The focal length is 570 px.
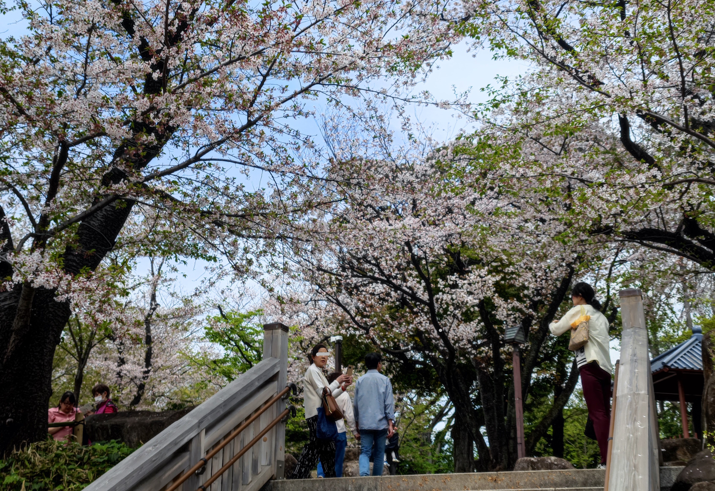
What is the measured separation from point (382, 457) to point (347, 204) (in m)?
4.05

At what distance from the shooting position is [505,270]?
1499 centimetres

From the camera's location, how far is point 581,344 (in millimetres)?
5387

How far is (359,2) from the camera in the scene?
25.9 ft

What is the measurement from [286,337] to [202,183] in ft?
12.6

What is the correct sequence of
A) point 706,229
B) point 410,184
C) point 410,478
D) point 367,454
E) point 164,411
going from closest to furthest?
1. point 410,478
2. point 367,454
3. point 164,411
4. point 706,229
5. point 410,184

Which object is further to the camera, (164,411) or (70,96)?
(164,411)

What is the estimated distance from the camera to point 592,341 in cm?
539

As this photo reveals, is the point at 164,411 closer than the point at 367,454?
No

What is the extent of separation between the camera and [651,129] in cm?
1225

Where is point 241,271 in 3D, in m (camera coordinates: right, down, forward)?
(-1.83, 0.41, 8.99)

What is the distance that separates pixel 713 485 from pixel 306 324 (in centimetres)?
1519

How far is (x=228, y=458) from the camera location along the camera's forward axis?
4.23 m

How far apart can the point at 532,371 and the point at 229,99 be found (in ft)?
45.3

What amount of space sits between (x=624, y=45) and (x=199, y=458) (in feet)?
31.2

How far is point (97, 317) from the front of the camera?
6.73 m

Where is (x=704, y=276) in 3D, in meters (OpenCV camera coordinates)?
(8.08, 0.73, 13.23)

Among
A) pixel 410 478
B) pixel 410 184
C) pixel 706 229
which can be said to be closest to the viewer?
pixel 410 478

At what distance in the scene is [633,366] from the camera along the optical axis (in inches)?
159

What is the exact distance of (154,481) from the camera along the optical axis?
3.48 m

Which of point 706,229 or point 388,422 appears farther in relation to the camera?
point 706,229

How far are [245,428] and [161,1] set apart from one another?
5547 millimetres

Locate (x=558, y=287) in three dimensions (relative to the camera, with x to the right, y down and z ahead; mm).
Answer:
(4797, 994, 13516)
